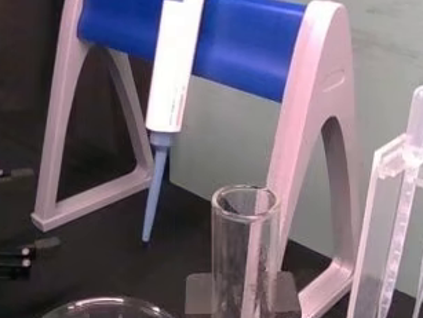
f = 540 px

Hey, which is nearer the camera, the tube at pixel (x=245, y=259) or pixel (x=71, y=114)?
Should be the tube at pixel (x=245, y=259).
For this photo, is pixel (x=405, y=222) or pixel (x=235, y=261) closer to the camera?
Pixel (x=235, y=261) sits closer.
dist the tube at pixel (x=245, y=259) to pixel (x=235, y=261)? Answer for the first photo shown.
Around 0.3 centimetres, point to point.
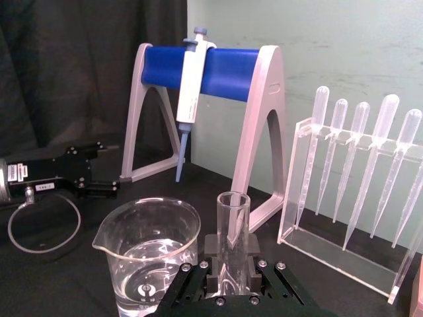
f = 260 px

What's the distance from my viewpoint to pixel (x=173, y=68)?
It's 44.2 centimetres away.
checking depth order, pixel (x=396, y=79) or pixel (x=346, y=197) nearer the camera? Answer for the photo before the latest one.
Pixel (x=346, y=197) is closest.
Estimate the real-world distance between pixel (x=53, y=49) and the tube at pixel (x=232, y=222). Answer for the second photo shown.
~76.6 centimetres
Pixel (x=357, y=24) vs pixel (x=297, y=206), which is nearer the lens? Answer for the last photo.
Pixel (x=297, y=206) is closer to the camera.
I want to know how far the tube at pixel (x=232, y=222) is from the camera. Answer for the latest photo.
That's 13.6 centimetres.
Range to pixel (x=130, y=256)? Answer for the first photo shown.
About 56.4 centimetres.
